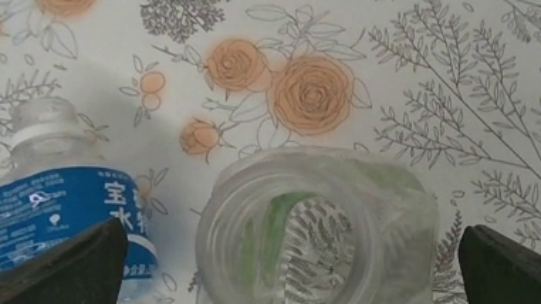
Query: keeping the gripper still, which horizontal direction in the frame should the blue-label bottle at (68,206) go to line up with it?
Result: right
Query: Horizontal direction for moving the blue-label bottle at (68,206) to the green-tinted bottle at (315,253)? (left/right)
Result: right
